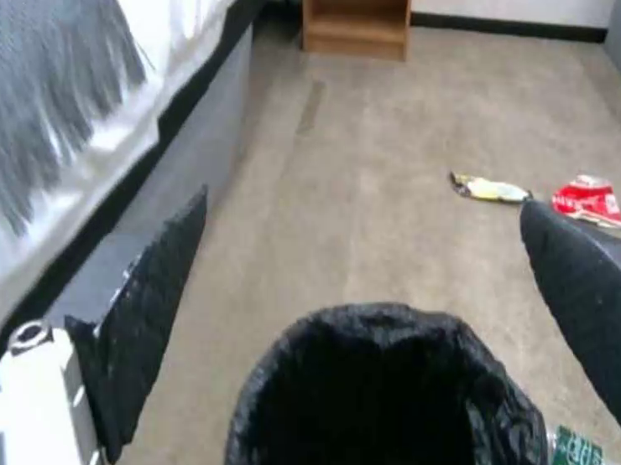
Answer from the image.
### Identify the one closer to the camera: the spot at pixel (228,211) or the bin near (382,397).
The bin near (382,397).

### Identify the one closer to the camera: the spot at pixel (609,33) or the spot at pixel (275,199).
The spot at pixel (275,199).

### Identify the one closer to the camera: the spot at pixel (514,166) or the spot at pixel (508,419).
The spot at pixel (508,419).

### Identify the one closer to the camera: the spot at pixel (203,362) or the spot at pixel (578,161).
The spot at pixel (203,362).

